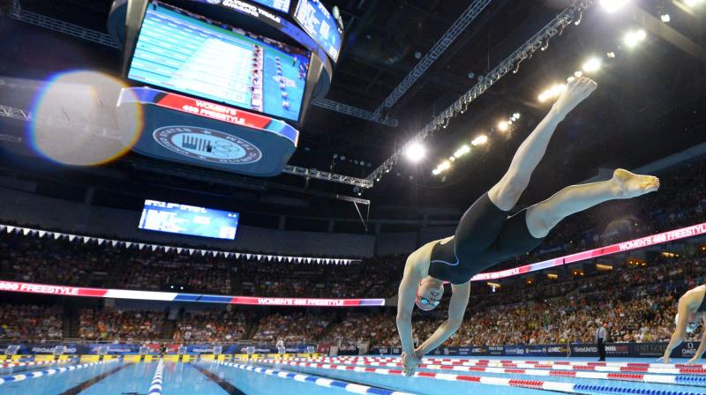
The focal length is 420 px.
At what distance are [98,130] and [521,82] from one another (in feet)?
61.9

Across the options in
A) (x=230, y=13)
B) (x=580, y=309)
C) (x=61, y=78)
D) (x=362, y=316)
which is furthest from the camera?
(x=362, y=316)

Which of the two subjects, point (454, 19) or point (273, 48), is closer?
point (273, 48)

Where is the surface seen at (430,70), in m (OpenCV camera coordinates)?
(2.92, -4.82, 15.73)

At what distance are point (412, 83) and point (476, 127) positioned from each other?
5125 mm

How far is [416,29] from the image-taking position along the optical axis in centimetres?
1435

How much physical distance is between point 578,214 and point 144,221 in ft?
103

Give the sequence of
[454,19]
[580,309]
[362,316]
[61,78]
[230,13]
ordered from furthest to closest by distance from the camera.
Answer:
[362,316] → [580,309] → [61,78] → [454,19] → [230,13]

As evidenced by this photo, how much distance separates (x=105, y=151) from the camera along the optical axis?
2497 centimetres

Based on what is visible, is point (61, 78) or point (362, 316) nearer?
point (61, 78)

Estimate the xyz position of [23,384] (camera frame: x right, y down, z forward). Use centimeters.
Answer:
(-542, 308, 684)

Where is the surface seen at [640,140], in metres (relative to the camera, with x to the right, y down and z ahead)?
(14.89, -2.95, 21.58)

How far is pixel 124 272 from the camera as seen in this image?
102ft

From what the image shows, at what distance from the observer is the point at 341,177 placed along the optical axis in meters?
23.8

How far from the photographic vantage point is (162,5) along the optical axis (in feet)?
34.0

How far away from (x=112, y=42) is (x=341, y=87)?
8.82 m

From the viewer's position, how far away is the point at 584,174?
25922 millimetres

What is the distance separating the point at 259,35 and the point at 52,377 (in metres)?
9.56

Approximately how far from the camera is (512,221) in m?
3.61

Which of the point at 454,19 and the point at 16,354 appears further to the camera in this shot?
the point at 16,354

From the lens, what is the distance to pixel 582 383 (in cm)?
650

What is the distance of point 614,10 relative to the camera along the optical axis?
34.9ft

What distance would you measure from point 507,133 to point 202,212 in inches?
956
